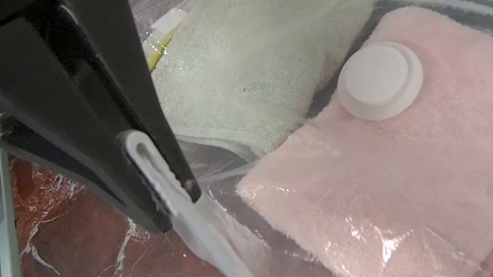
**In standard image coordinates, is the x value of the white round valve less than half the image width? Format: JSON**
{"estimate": "no"}

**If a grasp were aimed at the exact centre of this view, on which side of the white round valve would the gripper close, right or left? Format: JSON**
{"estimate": "left"}

